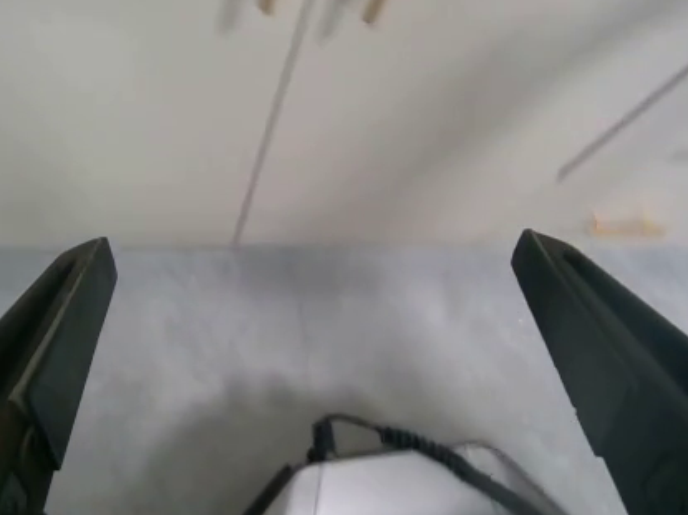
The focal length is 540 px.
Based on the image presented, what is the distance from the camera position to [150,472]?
719 millimetres

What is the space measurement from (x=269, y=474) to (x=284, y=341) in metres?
0.202

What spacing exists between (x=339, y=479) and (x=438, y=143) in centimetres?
45.8

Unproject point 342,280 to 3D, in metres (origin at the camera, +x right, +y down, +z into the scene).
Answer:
(-0.005, 0.040, 0.928)

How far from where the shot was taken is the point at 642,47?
1.798 feet

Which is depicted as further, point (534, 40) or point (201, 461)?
point (201, 461)

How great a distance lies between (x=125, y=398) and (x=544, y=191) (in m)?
0.674

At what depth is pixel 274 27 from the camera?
43.9 centimetres

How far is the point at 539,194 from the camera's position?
31.89 inches

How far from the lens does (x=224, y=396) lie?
79.1cm

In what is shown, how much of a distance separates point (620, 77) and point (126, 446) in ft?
2.465

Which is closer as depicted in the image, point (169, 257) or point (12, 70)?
point (12, 70)

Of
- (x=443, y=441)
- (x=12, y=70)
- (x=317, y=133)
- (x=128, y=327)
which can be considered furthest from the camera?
(x=443, y=441)

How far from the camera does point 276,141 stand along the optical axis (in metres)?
0.582

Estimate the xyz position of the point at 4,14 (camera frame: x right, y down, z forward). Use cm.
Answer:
(-25.1, -18.1, 37.2)

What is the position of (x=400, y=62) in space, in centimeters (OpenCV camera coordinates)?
(5.0, -17.8, 50.4)

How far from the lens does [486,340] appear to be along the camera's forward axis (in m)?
0.979

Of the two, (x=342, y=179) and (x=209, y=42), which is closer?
(x=209, y=42)

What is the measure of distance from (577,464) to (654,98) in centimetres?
61.4

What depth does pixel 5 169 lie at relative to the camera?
530 millimetres

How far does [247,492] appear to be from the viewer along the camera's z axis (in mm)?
755

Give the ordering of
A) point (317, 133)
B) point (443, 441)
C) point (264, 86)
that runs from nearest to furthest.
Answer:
point (264, 86) < point (317, 133) < point (443, 441)

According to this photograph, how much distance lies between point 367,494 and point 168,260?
18.08 inches
